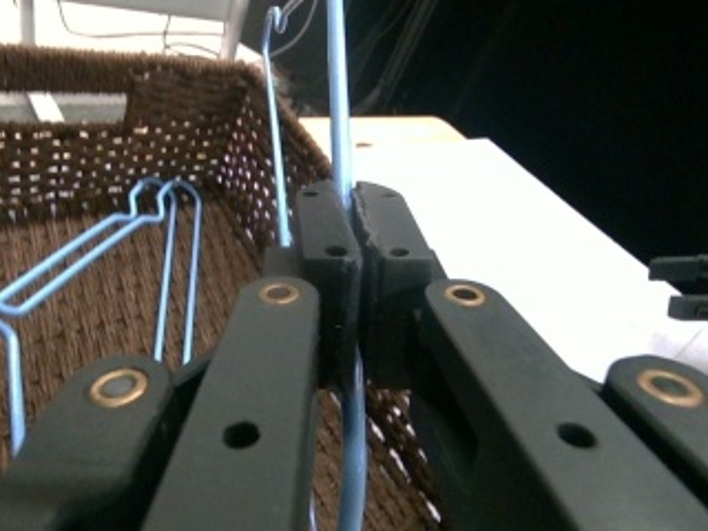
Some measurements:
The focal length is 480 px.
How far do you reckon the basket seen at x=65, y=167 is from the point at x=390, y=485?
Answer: 29.8 centimeters
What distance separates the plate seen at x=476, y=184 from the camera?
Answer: not in the image
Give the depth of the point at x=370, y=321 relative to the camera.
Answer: 9.3 centimeters
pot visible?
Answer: no
